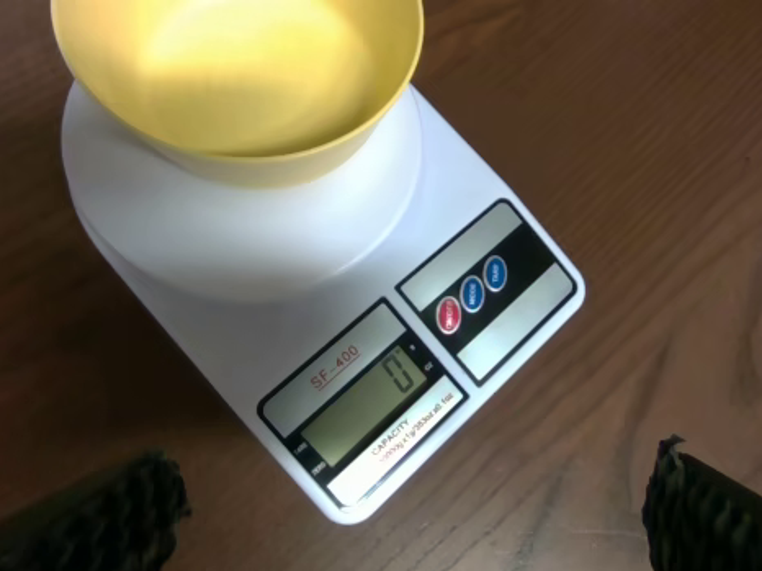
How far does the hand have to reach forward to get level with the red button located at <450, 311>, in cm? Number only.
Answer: 12.9
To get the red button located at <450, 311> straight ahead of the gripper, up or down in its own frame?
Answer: down
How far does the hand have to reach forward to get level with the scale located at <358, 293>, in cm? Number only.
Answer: 12.5
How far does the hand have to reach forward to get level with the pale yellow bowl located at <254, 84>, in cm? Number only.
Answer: 15.7
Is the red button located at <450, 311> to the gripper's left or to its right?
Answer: right
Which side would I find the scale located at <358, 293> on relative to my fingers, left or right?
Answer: left
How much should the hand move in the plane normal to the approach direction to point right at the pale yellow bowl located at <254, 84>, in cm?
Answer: 6.6 to the left and 5.5 up
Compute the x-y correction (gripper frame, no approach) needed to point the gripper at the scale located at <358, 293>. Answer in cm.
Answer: 2.5 to the left and 2.3 down
